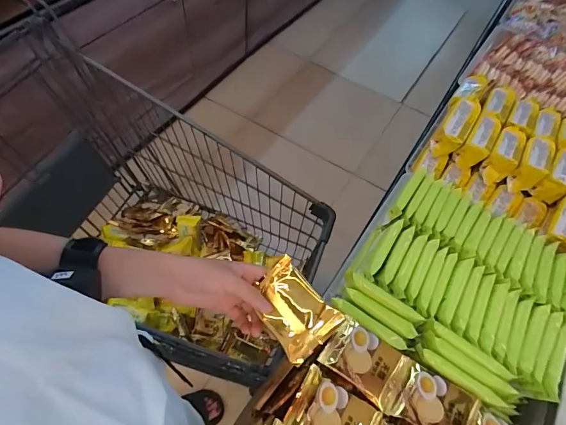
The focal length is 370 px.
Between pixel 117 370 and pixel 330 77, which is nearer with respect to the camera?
pixel 117 370

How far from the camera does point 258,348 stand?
0.82m

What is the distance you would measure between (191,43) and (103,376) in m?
1.65

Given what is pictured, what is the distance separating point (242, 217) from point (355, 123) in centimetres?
124.4

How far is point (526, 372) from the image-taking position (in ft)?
1.46

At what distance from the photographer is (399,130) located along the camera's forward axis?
198.2cm

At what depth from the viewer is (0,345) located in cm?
20.1

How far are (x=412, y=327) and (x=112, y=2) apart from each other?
1.25 metres

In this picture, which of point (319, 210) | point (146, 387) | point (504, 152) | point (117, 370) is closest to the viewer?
point (117, 370)

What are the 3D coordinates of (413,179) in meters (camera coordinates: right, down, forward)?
(0.214, -0.054, 0.601)

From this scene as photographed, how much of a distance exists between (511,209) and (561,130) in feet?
0.64

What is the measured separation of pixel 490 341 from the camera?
46.3cm

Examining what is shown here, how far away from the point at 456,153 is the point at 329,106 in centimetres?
137.5

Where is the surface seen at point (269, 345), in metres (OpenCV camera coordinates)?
(-0.031, 0.298, 0.817)

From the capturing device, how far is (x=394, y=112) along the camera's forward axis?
2.02 m

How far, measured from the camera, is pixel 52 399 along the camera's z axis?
0.22m

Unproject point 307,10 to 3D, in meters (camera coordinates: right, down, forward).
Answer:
(0.175, -1.435, 2.604)

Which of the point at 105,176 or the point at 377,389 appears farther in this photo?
the point at 105,176

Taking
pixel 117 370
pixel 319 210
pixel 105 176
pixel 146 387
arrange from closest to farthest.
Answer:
pixel 117 370 → pixel 146 387 → pixel 319 210 → pixel 105 176

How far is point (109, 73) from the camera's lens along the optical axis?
2.484ft

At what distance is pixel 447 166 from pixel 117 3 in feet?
3.58

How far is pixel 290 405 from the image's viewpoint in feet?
1.30

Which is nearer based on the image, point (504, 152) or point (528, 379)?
point (528, 379)
